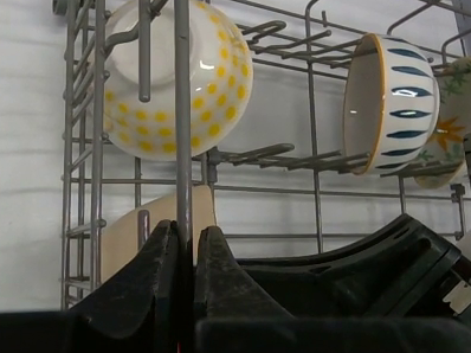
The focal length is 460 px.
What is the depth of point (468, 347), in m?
0.033
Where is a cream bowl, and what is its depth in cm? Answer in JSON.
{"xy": [140, 126], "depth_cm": 27.0}
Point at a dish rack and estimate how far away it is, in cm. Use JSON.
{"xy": [305, 55], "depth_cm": 43.0}
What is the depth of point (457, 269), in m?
0.166
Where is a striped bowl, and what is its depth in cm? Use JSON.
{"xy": [392, 90], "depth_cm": 30.0}
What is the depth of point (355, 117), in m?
0.377
